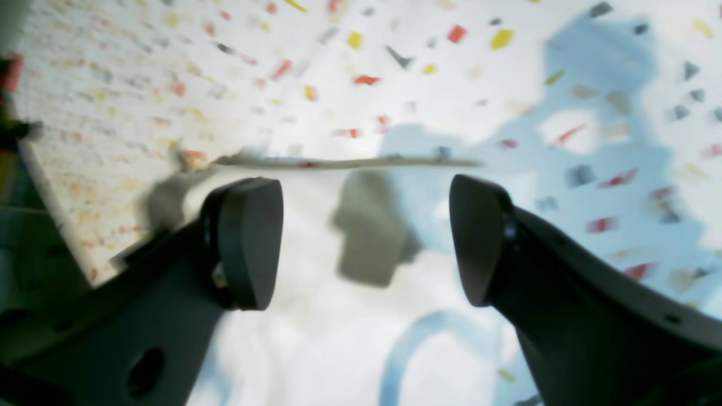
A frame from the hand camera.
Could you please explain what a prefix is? A prefix is a group of letters added to the start of a word to change its meaning.
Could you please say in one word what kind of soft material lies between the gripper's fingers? Cloth
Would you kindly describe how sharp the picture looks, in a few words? Rather blurry and soft
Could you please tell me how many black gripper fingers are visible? There are two black gripper fingers.
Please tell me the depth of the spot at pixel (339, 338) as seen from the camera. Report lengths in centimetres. Maybe 20.8 centimeters.
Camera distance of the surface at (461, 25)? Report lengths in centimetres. Roughly 18.4 centimeters from the viewpoint.
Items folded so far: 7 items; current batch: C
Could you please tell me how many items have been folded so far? 7 items
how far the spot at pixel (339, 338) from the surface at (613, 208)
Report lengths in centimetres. Straight line: 17.5 centimeters.
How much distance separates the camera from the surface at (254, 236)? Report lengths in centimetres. Its depth is about 8.6 centimeters.
